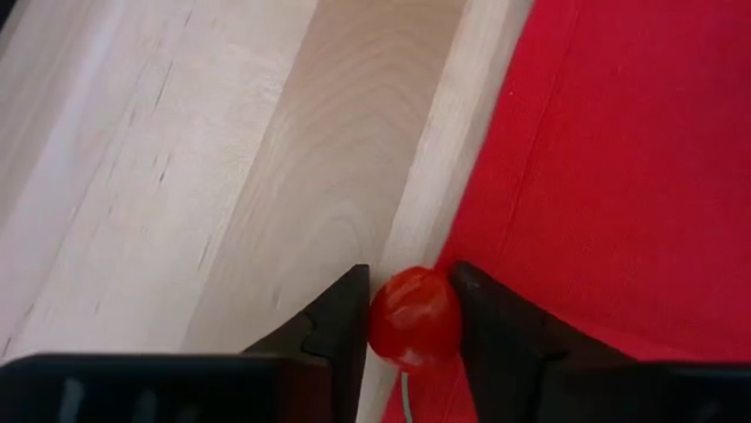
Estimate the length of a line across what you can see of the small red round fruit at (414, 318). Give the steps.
Physical size ≈ 2.5 cm
Edge pixels: (414, 267), (414, 370)
Size in pixels = 370 - 267 = 103 px
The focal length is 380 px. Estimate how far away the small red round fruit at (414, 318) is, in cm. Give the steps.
Depth = focal length · physical size / size in pixels = 380 · 2.5 / 103 = 9.2 cm
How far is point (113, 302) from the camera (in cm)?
10.5
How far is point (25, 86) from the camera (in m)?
0.117
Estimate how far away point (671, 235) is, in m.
0.104
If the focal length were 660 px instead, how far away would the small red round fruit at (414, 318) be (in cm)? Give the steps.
Depth = focal length · physical size / size in pixels = 660 · 2.5 / 103 = 16.0 cm
